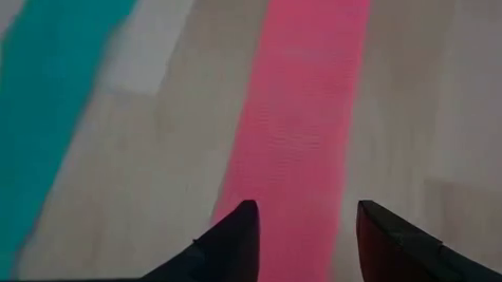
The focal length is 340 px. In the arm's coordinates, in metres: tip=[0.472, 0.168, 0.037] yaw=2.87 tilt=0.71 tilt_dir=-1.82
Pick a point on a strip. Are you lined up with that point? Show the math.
Strip: pixel (285, 164)
Going straight down, the gripper lands at: (299, 228)
Gap right in the image ~ -0.005 m
Gap up in the image ~ 0.027 m
Image right, in the arm's axes = (cos(yaw), sin(yaw)) = (cos(2.87), sin(2.87)) = (-0.963, 0.268)
Image up, in the arm's axes = (-sin(yaw), cos(yaw)) = (-0.268, -0.963)
Move = gap right * image right + gap up * image up = -0.005 * (-0.963, 0.268) + 0.027 * (-0.268, -0.963) = (-0.002, -0.027) m
New position = tip + move = (0.472, 0.168) + (-0.002, -0.027) = (0.470, 0.141) m
Length of the move = sqrt((-0.002)**2 + (-0.027)**2) = 0.027 m
Lined up (within 0.02 m)? 0.027 >= 0.02, so no
